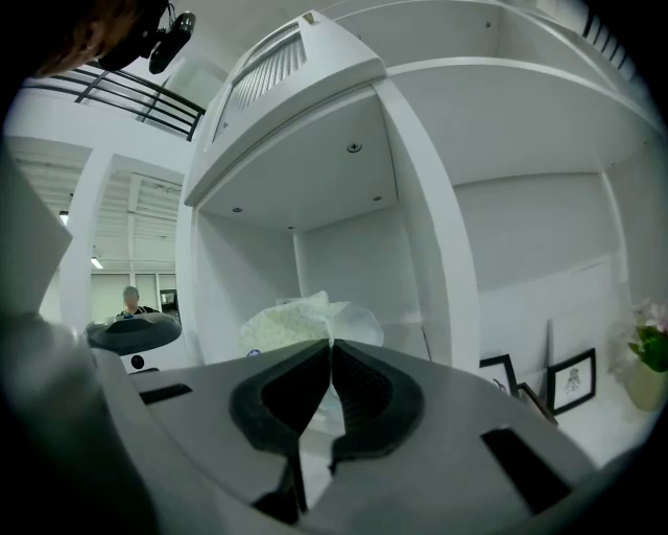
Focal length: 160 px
Q: Identify whichever of pixel (x=281, y=183) and pixel (x=254, y=212) lies farther from the camera. Answer in a sentence.
A: Seen from the camera, of pixel (x=281, y=183) and pixel (x=254, y=212) the further one is pixel (x=254, y=212).
Q: camera to pixel (x=352, y=181) distance pls
Give it in mm. Answer in a sentence.
A: Measured from the camera, pixel (x=352, y=181) is 196 millimetres away.
Q: how far apart pixel (x=261, y=182) and pixel (x=333, y=205)
Give it in mm. Answer in a sentence.
A: Between pixel (x=261, y=182) and pixel (x=333, y=205), the distance is 128 millimetres.
Q: How much farther off is pixel (x=333, y=205) than pixel (x=261, y=182)? Give it in mm. Answer in a sentence.
A: Compared with pixel (x=261, y=182), pixel (x=333, y=205) is farther from the lens by 95 millimetres.
Q: Could you estimate how far pixel (x=234, y=264) is from the camera? Give it in mm. Answer in a sentence.
A: Seen from the camera, pixel (x=234, y=264) lies at a depth of 227 millimetres.
Q: So how far away from us is pixel (x=387, y=230) in this picture? Give it in mm. Answer in a sentence.
A: In this image, the depth of pixel (x=387, y=230) is roughly 297 millimetres.
